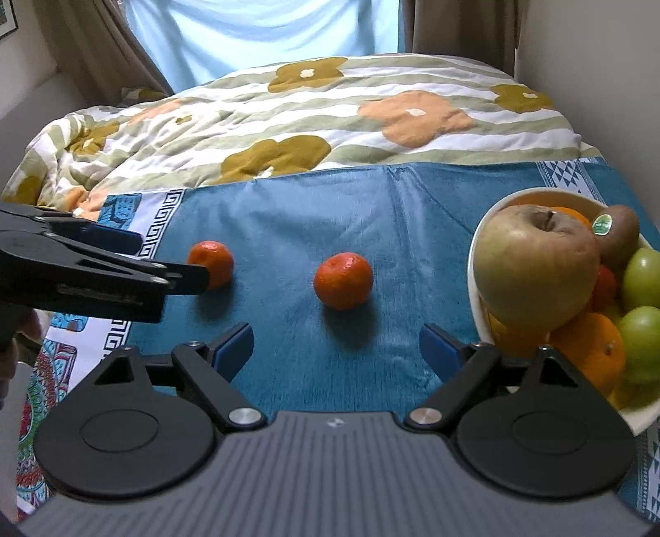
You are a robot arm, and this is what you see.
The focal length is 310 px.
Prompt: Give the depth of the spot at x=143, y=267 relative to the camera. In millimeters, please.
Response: Around 133 millimeters.

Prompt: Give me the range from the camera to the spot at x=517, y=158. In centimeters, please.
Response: It's 56.7 centimeters away.

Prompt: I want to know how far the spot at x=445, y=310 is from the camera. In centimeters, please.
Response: It's 19.3 centimeters away.

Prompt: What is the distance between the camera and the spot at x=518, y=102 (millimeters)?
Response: Its depth is about 709 millimeters.

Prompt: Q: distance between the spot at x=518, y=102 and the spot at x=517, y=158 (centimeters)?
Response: It's about 31.3 centimeters.

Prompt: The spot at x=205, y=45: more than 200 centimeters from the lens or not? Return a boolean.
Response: false

